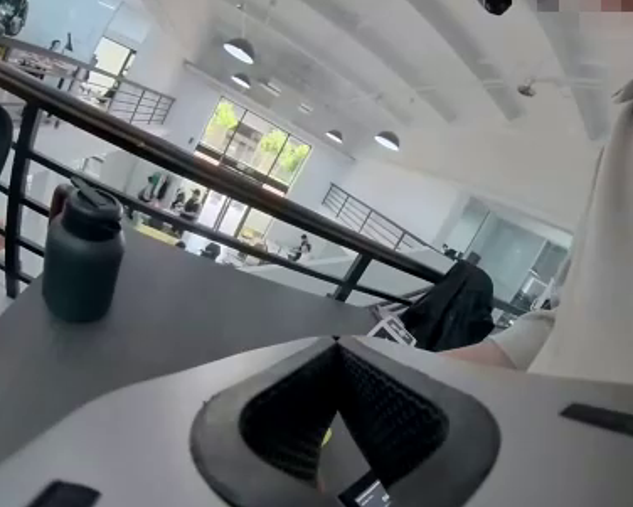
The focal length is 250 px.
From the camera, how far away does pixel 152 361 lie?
0.391m

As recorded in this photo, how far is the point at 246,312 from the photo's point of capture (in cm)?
63.0

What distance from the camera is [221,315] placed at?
1.882ft

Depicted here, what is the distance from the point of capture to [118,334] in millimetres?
389

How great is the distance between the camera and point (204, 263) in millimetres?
695

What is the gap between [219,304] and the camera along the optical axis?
604 millimetres

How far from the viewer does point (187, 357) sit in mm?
437

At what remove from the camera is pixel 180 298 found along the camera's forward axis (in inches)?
21.50
